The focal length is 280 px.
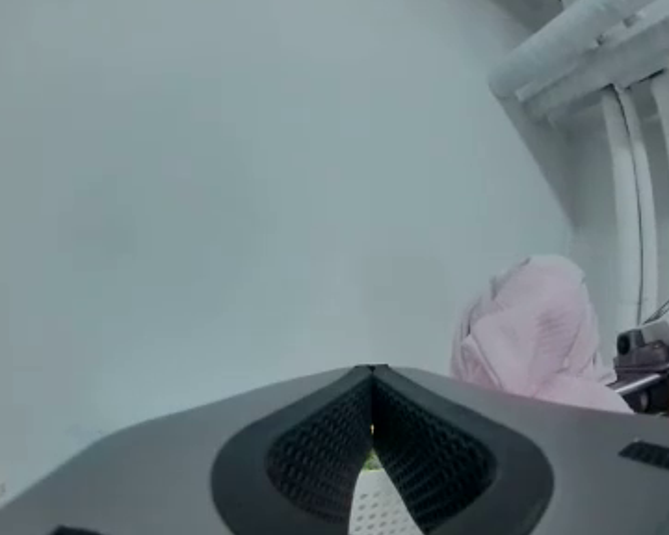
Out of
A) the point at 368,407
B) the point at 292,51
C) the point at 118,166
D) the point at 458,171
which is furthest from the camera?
the point at 458,171

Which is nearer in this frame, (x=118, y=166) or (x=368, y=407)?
(x=368, y=407)

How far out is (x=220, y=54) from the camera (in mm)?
561

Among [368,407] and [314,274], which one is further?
[314,274]

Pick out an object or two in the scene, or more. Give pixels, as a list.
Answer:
- pink cloth (528, 327)

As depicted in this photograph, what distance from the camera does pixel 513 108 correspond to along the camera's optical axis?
0.834 metres

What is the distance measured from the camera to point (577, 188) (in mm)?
898

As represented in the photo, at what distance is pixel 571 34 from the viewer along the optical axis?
45.0 centimetres

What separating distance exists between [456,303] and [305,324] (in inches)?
16.95

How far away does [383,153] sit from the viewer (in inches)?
27.03

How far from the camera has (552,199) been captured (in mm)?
899

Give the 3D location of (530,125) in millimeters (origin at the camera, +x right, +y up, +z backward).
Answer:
(776, 556, -861)

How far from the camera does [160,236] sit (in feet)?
1.799

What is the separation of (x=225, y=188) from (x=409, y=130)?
0.513 m

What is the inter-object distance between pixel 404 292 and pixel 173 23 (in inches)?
36.71

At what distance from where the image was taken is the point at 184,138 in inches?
21.72

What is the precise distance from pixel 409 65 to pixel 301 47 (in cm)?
33.7

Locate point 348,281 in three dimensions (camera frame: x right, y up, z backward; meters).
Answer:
(0.032, -0.034, -0.668)
